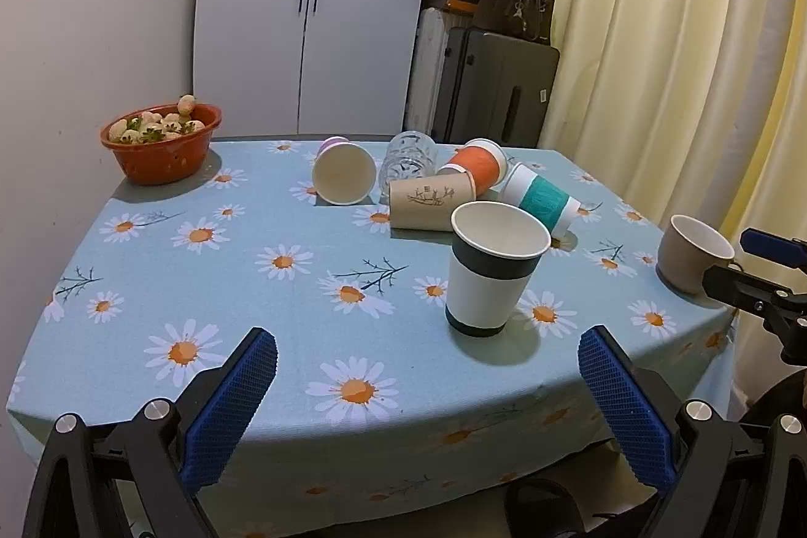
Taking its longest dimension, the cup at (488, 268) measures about 4.2 in.
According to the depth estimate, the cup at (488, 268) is 10.0 in from the camera.
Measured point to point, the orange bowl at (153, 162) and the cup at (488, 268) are 16.3 in apart.
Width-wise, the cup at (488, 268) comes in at 2.3 in.
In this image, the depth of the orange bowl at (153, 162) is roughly 14.7 in.
